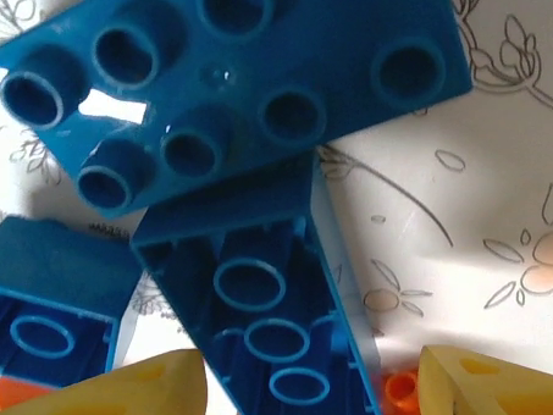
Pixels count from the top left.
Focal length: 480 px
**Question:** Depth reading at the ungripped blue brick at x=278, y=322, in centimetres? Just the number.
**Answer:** 9.0

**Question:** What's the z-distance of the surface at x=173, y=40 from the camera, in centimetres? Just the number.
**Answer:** 6.3

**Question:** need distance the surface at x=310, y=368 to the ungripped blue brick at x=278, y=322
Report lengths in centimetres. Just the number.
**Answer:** 1.6

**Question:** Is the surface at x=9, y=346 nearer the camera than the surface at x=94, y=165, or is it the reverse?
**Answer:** surface at x=94, y=165

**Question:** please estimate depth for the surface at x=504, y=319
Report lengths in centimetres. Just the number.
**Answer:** 11.5

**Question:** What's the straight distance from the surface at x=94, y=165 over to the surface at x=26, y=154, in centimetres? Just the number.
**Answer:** 3.8

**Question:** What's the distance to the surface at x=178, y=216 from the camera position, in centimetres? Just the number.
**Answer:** 8.2

